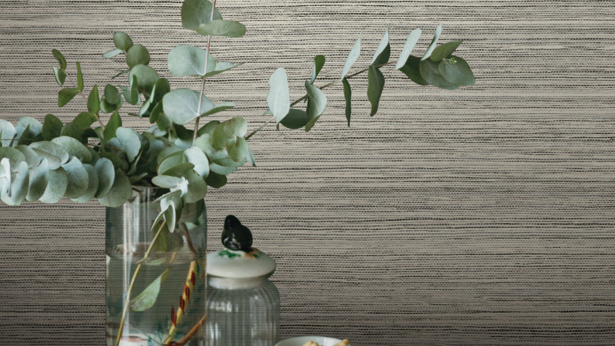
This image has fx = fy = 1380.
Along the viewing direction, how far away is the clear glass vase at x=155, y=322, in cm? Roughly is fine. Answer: 138
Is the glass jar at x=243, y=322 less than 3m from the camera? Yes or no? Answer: yes
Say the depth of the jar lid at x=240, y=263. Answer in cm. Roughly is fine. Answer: 146
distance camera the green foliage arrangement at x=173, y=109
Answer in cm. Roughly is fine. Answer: 138
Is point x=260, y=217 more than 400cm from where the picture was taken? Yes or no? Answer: no
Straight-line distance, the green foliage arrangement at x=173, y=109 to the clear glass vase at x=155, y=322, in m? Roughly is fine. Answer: 0.21
